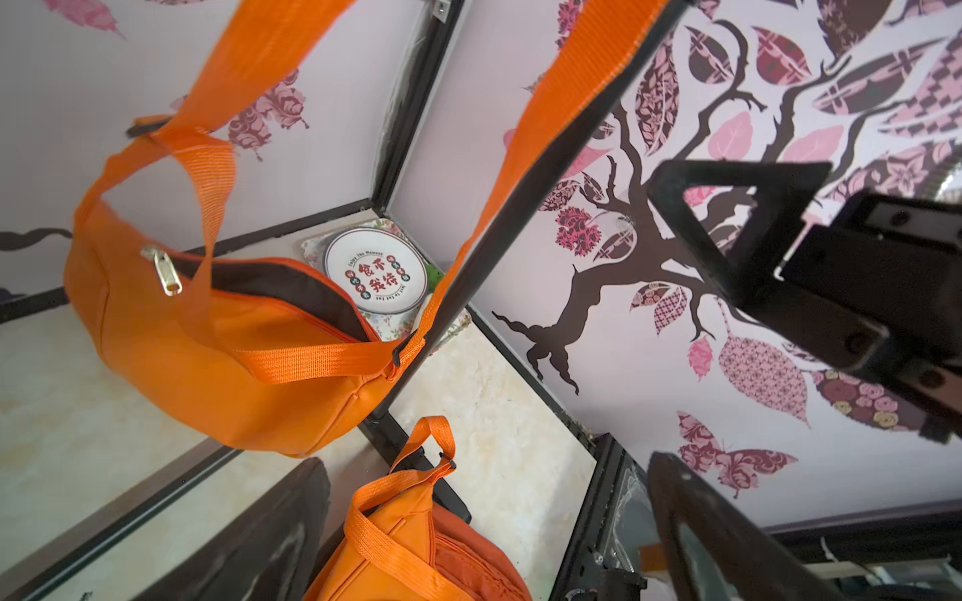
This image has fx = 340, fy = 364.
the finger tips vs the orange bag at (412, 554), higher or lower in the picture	higher
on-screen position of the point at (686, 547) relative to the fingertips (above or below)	below
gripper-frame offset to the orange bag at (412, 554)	left: 3.1 inches / down: 12.6 inches / forward: 5.6 inches
